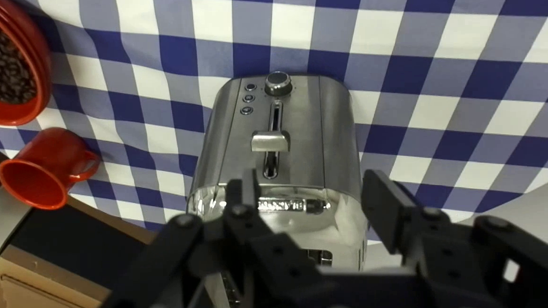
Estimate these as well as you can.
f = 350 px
What's the actual width across the knob in inches?
Answer:
For the knob, the width is 1.0 inches.
Figure out whether the red mug or the knob is nearer the camera.
Answer:
From the camera's viewpoint, the closer of the knob and the red mug is the knob.
Please report the distance between the lens and the lever. (Unit: inches)
Answer:
The camera is separated from the lever by 10.1 inches.
